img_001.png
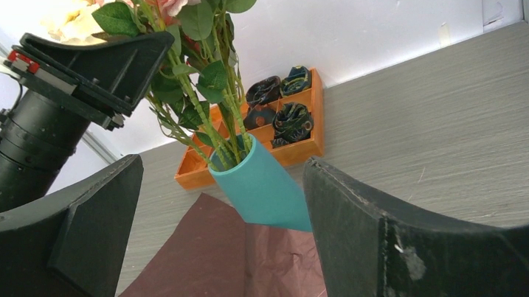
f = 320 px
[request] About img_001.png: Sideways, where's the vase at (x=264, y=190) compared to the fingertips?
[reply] Close to 49 millimetres to the right.
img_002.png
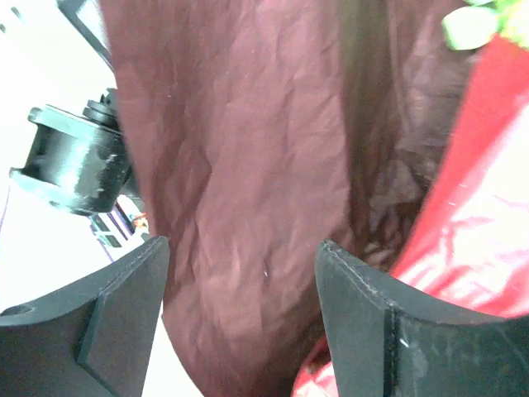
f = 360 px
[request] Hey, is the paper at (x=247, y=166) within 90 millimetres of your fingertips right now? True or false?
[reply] false
